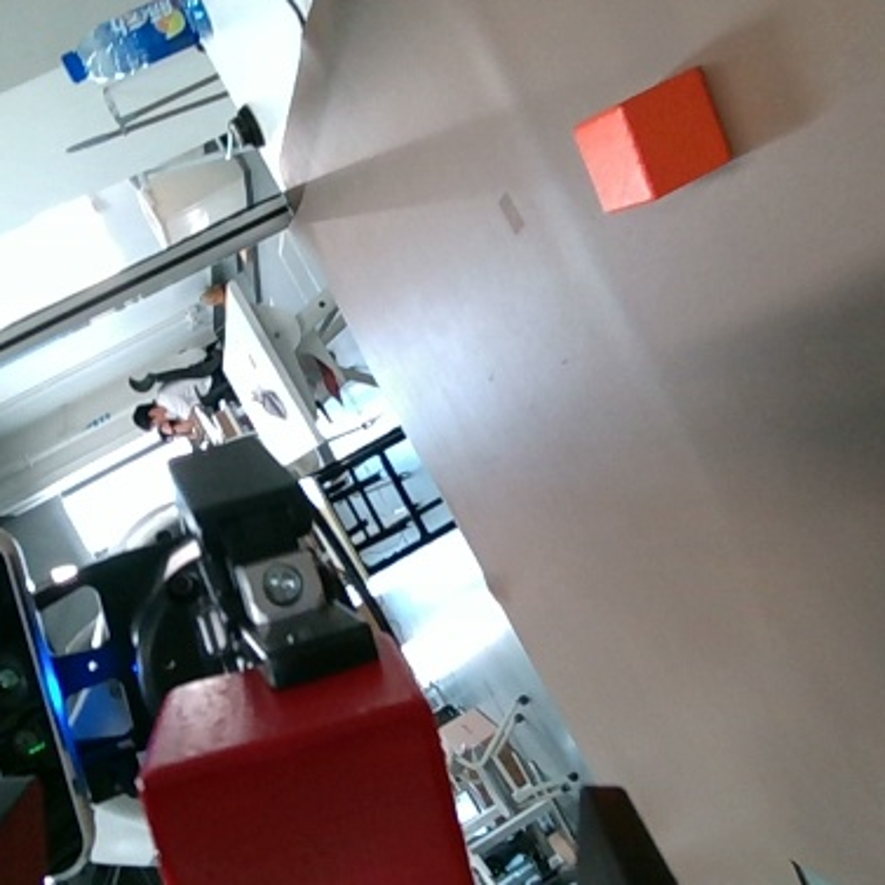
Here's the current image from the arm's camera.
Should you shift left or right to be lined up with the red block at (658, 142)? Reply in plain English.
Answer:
Right, no doubt.
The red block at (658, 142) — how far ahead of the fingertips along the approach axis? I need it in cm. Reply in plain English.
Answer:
Approximately 29 centimetres.
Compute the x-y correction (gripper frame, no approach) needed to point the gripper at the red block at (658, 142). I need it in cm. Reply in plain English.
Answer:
It's 15 centimetres right and 19 centimetres up.
